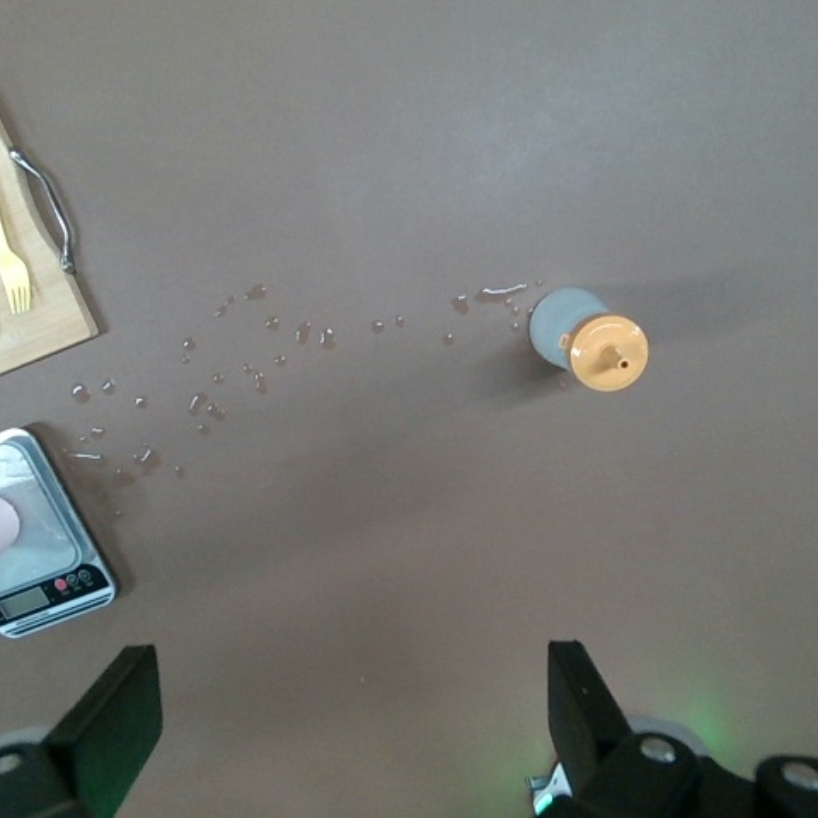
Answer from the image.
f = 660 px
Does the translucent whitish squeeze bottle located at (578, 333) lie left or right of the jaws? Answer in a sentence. With respect to the fingers, the translucent whitish squeeze bottle located at (578, 333) is located on the right.
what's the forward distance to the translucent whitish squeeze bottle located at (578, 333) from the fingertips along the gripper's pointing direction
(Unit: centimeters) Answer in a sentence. The forward offset of the translucent whitish squeeze bottle located at (578, 333) from the gripper's fingertips along the gripper's pointing direction is 29.9 cm.
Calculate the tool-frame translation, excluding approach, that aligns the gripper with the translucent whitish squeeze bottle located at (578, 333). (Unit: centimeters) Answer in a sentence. To line the gripper up with the translucent whitish squeeze bottle located at (578, 333) in its own frame, it should move 13.7 cm to the right and 7.9 cm up.
